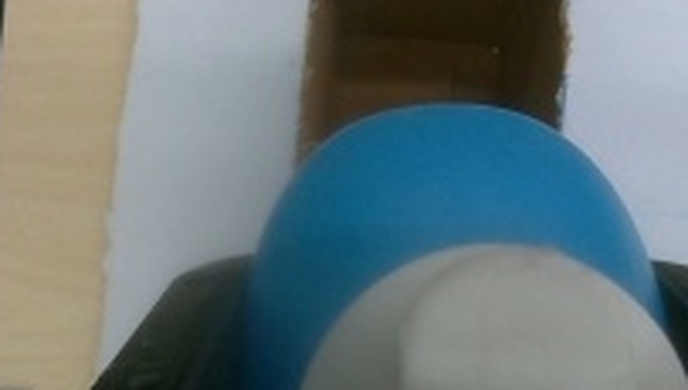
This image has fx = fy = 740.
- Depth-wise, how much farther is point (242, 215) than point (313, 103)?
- Around 155 mm, I think.
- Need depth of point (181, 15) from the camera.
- I'd estimate 475 mm.
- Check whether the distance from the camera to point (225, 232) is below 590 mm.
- yep
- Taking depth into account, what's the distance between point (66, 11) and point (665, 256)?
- Close to 407 mm.
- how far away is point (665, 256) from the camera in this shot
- I'd say 442 mm.
